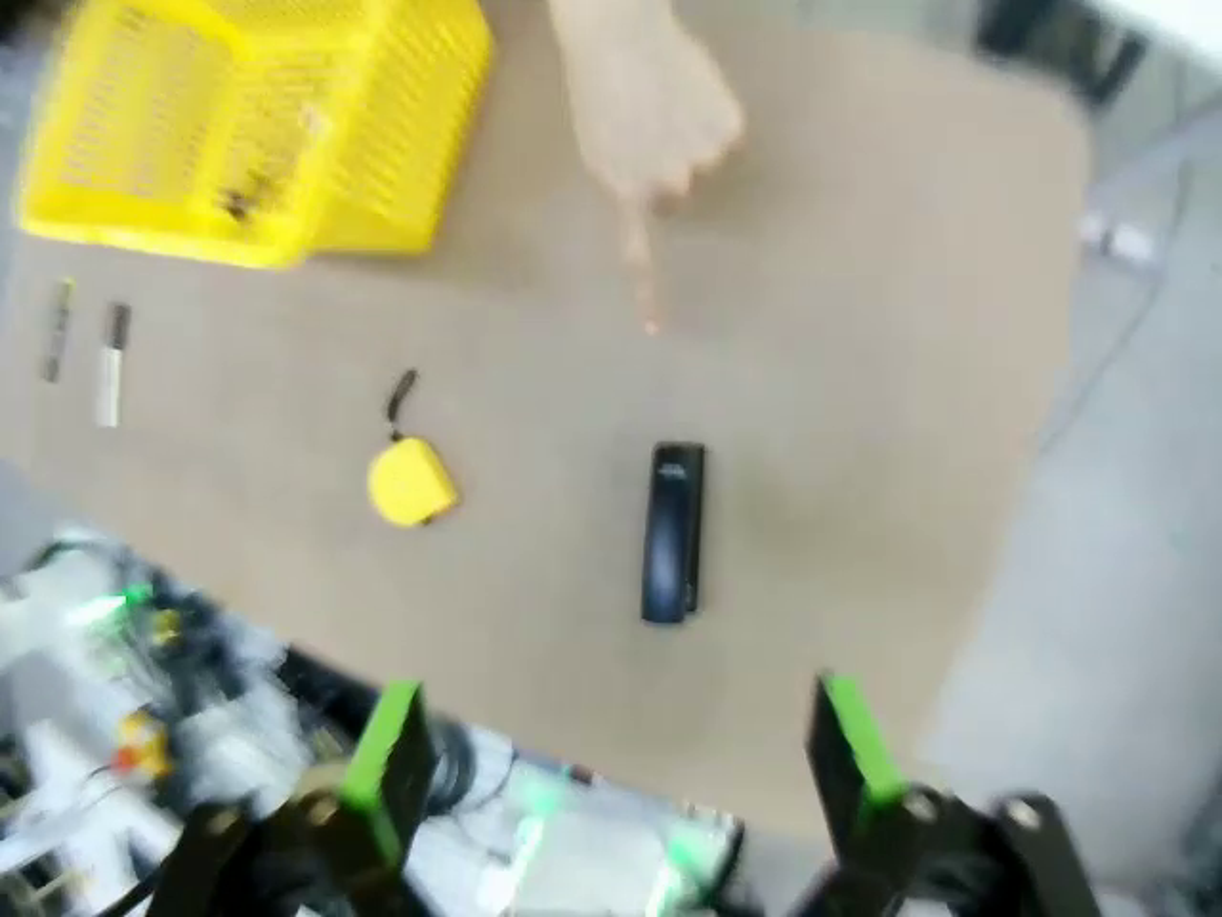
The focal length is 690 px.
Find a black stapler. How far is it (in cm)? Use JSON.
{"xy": [669, 533], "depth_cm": 42.7}
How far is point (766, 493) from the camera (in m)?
0.455
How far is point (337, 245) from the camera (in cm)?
38.2
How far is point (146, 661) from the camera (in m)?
0.799
